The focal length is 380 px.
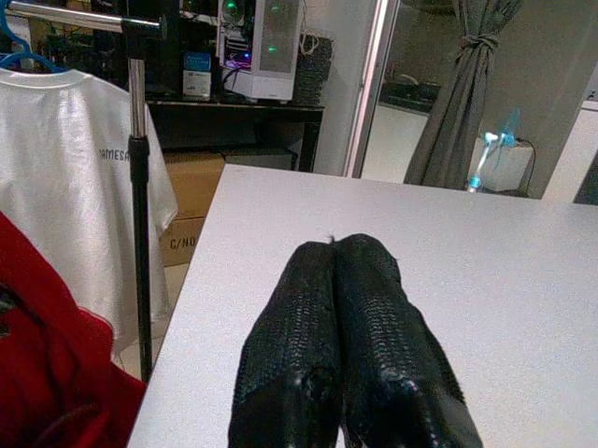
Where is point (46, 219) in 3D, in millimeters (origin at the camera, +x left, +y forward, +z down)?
(424, 621, 3)

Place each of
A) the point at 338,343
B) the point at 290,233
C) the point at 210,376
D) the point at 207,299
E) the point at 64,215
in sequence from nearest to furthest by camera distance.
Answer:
the point at 338,343 → the point at 210,376 → the point at 207,299 → the point at 290,233 → the point at 64,215

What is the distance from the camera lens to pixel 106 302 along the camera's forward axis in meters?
0.707

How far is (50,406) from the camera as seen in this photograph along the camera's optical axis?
0.282 meters

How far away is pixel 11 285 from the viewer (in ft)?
0.811

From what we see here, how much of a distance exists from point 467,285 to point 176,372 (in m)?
0.302

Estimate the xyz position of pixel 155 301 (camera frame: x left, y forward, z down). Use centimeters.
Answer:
(31.9, 82.5, 18.6)

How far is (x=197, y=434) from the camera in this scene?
0.195m

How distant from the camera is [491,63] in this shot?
1.353 m

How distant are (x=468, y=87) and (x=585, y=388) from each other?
1323mm

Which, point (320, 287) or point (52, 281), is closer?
point (320, 287)

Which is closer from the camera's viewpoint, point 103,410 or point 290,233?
point 103,410

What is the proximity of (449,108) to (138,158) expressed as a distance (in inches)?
48.74

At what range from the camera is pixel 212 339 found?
0.264 meters

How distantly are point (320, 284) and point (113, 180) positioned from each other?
0.722 metres

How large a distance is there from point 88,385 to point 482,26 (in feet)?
5.122

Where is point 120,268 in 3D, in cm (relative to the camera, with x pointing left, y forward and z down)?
(34.1, 70.7, 9.5)

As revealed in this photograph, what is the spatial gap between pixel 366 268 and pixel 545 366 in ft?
0.963

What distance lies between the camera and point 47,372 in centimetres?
27.8

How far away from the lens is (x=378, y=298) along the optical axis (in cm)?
6.8

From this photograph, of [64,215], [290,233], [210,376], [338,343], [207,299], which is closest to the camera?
[338,343]

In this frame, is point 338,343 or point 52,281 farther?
point 52,281

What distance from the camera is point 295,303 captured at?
6.7 centimetres
